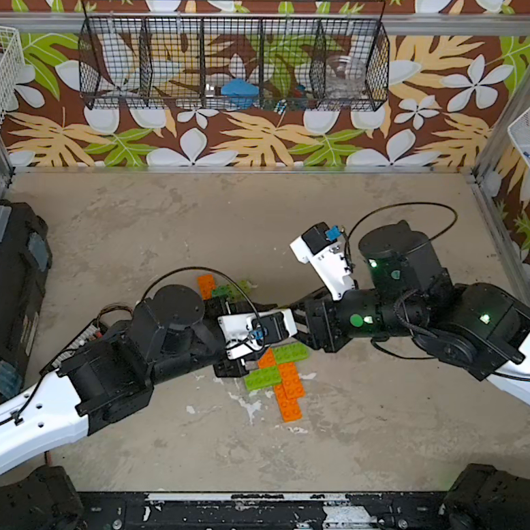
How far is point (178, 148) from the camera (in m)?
1.23
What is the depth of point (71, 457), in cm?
82.2
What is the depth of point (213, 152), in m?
1.24
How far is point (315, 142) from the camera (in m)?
1.21
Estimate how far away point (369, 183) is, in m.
1.22
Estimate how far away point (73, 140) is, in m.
1.21
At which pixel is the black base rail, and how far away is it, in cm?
(419, 521), 75.5 cm
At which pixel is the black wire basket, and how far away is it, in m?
(304, 54), 0.988 m
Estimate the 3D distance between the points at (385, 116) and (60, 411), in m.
0.96
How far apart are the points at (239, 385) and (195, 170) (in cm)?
57.5
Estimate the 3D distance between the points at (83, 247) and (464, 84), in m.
0.90
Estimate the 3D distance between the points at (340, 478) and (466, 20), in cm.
86.7
